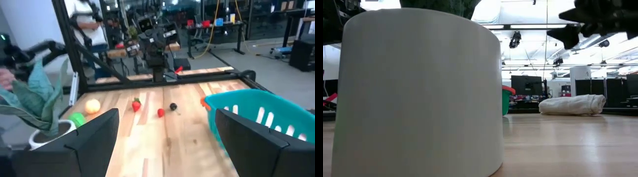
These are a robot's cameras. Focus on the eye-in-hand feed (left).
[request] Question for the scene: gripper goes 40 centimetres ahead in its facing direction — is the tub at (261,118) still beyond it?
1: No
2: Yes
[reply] 1
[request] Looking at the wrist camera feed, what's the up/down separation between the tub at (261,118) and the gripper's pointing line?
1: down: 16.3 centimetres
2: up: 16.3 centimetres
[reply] 1
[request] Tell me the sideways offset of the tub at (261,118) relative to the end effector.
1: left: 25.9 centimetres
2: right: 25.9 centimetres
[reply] 2
